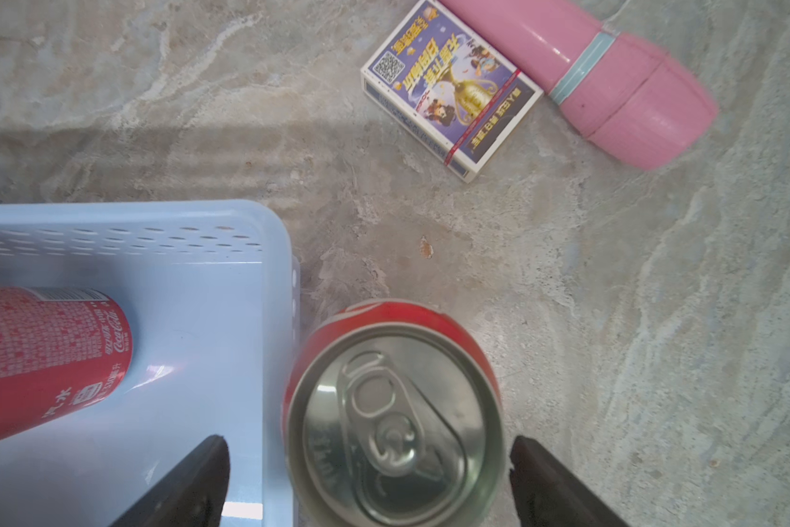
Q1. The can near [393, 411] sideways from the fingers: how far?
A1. right by 0.6 cm

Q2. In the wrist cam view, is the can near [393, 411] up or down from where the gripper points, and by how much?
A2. up by 2.2 cm

